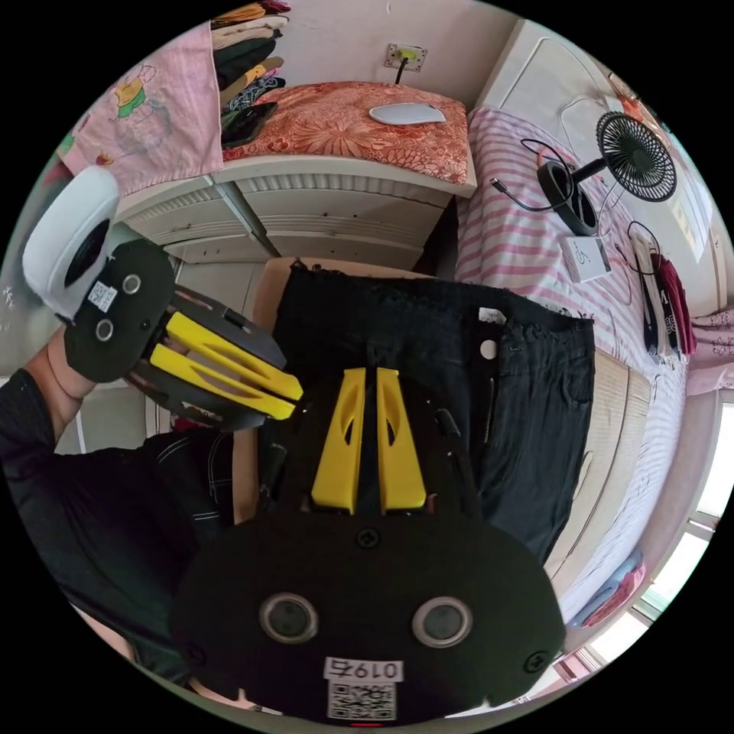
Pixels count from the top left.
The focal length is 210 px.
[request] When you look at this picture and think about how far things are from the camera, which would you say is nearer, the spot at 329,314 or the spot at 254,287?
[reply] spot at 329,314
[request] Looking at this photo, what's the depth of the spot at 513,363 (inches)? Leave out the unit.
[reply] 11.1
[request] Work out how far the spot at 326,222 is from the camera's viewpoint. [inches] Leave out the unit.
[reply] 28.6
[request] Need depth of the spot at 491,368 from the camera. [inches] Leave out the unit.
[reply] 11.3
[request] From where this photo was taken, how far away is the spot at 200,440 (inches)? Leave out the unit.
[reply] 17.0
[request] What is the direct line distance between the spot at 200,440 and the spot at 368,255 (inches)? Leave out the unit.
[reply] 39.8
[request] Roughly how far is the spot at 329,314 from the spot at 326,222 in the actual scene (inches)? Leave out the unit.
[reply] 26.8
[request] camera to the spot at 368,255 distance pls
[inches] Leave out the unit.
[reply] 37.8
